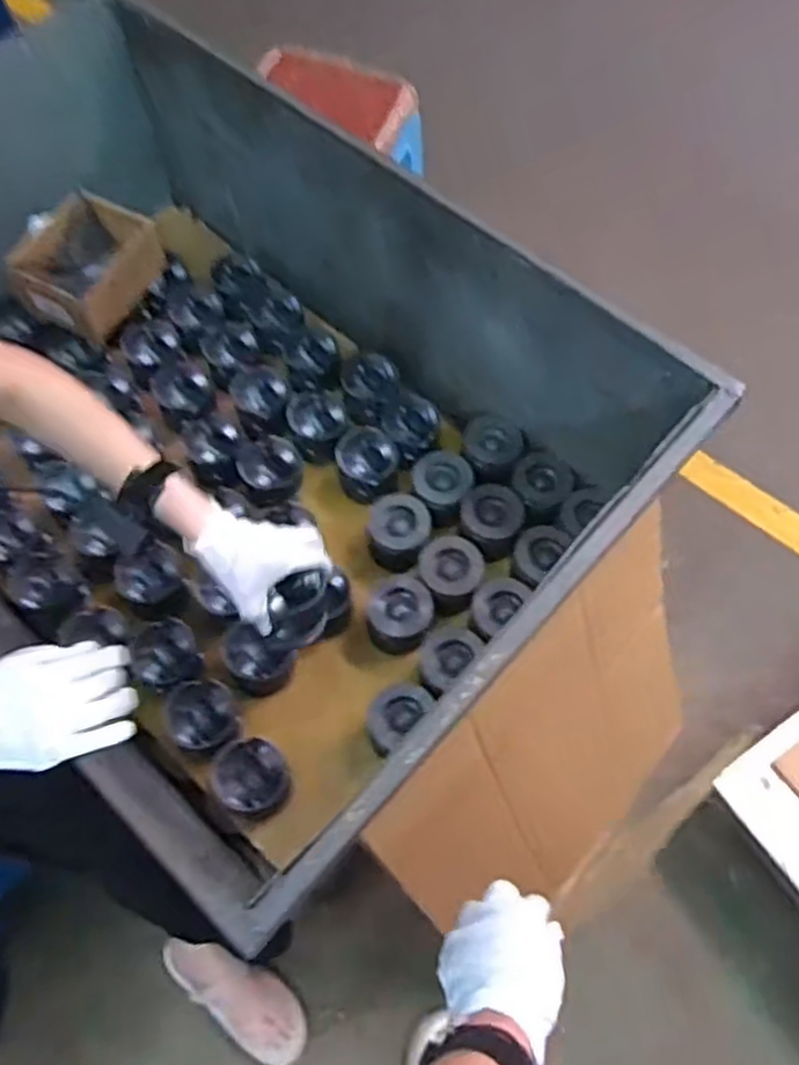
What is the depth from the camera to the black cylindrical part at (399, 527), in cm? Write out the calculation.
Edges: (398, 492), (398, 572)
Physical span across the line of sight ≈ 12.0 cm
Apparent span = 572 - 492 = 80 px
Focal length ≈ 790 px
Depth = focal length * physical span / apparent span = 790 * 12.0 / 80 = 118.5 cm
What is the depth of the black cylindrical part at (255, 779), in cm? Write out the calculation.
Edges: (251, 737), (251, 821)
Physical span across the line of sight ≈ 11.0 cm
Apparent span = 821 - 737 = 84 px
Depth = focal length * physical span / apparent span = 790 * 11.0 / 84 = 103.5 cm
